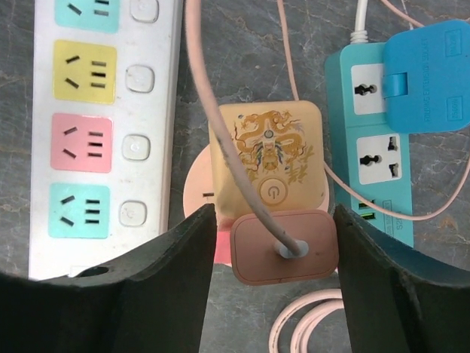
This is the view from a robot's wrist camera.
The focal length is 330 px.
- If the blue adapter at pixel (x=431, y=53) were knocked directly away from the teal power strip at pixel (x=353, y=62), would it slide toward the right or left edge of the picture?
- Right.
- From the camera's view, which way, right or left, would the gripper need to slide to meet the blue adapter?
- Right.
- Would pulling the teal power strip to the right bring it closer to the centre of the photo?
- No.
